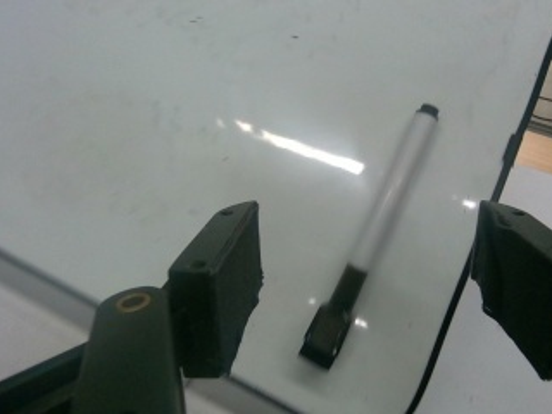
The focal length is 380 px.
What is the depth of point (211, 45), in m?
0.192
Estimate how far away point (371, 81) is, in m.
0.174
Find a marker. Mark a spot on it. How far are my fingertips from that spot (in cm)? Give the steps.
Where the fingertips would meet: at (363, 228), depth: about 11.2 cm
Marker: at (325, 333), depth: about 15.6 cm
Forward = object depth - fingertip depth = 15.6 - 11.2 = 4.4 cm
Right of the fingertips: about -1.3 cm
Down from the fingertips: about 4.7 cm
Distance = sqrt(forward^2 + right^2 + down^2) = sqrt(4.4^2 + (-1.3)^2 + 4.7^2) = 6.6 cm
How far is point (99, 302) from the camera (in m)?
0.192
